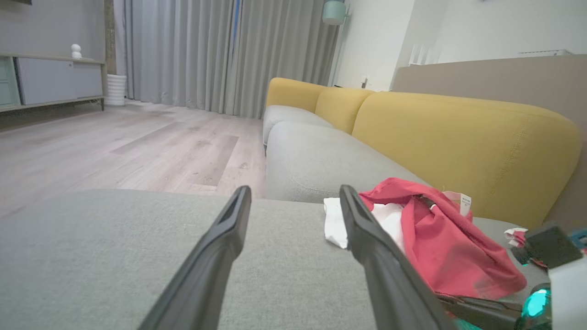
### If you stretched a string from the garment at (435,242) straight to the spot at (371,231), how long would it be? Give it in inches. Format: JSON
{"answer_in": 10.8}

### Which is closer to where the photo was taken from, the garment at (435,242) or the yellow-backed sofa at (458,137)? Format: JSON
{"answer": "garment"}

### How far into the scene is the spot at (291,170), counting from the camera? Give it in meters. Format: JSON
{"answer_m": 0.714}

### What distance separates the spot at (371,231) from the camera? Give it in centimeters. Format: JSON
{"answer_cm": 7.4}

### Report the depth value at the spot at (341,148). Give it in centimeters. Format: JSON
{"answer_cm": 97.0}

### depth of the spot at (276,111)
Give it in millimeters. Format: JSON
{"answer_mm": 2096}

